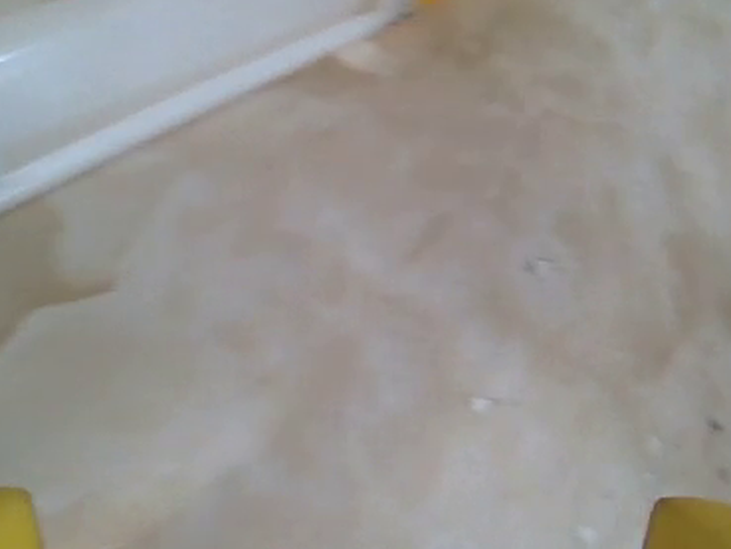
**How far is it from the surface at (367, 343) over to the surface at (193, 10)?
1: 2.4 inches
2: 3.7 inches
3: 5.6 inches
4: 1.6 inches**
2: 3.7 inches

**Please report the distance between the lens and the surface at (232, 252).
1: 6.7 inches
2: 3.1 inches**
1: 6.7 inches

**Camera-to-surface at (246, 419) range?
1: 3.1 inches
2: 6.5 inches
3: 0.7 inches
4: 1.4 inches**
2: 6.5 inches

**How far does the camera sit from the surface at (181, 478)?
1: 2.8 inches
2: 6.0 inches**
2: 6.0 inches

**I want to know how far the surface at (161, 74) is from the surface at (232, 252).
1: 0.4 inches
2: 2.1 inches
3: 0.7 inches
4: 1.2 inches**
2: 2.1 inches

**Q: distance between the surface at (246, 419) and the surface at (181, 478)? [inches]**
0.7 inches.

